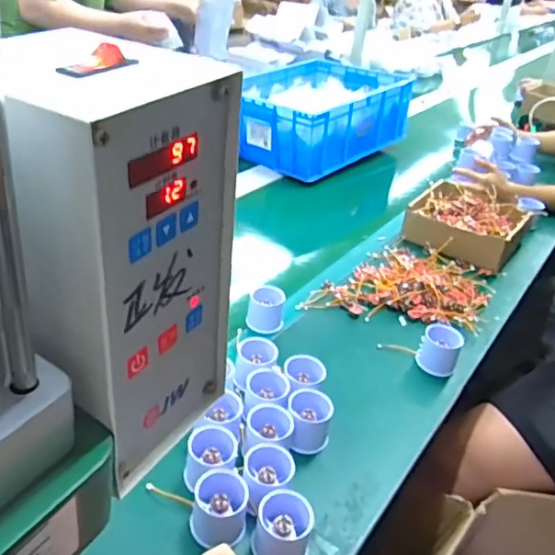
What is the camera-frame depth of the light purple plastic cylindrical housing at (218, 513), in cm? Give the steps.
Edge pixels: (215, 469), (214, 547)
True size parallel to the image plane ≈ 7.9 cm
Size in the image = √((215 − 214)² + (547 − 469)²) = 78 px
Focal length ≈ 560 px
Distance from the camera = focal length × true size ÷ size in the image = 560 × 7.9 ÷ 78 = 56.7 cm
